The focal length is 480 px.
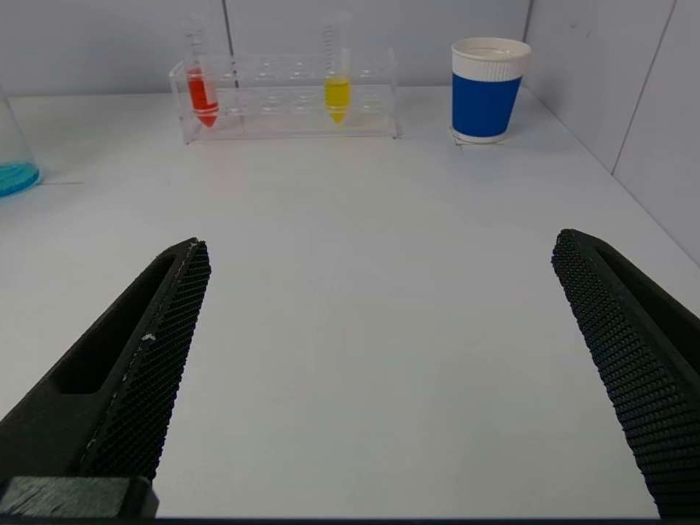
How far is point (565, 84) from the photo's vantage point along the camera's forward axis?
1.769 ft

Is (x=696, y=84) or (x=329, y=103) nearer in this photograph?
(x=696, y=84)

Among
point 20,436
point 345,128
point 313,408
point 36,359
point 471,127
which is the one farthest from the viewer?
point 345,128

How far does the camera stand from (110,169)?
475 millimetres

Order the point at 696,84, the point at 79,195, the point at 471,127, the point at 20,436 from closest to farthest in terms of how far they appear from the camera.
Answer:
the point at 20,436
the point at 696,84
the point at 79,195
the point at 471,127

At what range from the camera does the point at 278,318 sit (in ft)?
0.995

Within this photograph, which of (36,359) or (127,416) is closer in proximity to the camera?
(127,416)

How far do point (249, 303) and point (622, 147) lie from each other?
0.360 metres

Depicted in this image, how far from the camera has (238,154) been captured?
1.630ft

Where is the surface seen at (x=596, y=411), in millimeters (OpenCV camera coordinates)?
(127, 77, 244)

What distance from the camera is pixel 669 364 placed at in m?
0.080

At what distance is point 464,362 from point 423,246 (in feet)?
0.378

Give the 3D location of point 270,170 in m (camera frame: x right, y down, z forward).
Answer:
(-0.078, -0.089, 0.465)

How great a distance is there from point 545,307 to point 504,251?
0.199 feet

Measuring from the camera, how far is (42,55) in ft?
2.103

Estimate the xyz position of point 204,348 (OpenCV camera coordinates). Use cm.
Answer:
(-8.8, 5.2, 28.4)

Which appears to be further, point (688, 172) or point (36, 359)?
point (688, 172)

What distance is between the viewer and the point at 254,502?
210 millimetres

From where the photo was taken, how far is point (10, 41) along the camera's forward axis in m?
0.630

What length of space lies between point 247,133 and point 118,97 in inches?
10.05

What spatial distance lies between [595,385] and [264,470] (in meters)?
0.180

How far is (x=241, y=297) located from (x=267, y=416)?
9.7 centimetres

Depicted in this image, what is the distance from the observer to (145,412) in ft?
0.281
